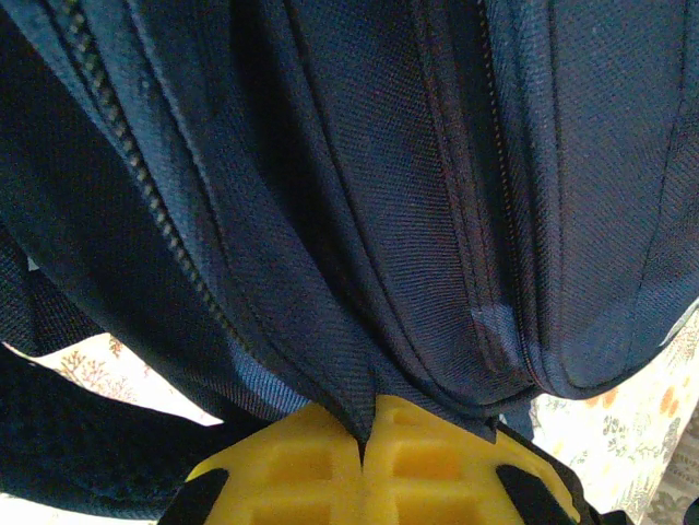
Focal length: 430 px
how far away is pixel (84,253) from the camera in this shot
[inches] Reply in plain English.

3.0 inches, roughly.

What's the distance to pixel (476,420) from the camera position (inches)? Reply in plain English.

About 5.1 inches from the camera.

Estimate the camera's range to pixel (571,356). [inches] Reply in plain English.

It's about 4.7 inches away.

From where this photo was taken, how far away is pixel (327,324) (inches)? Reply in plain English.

Around 3.1 inches.

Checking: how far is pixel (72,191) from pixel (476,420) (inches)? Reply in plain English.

roughly 4.7 inches

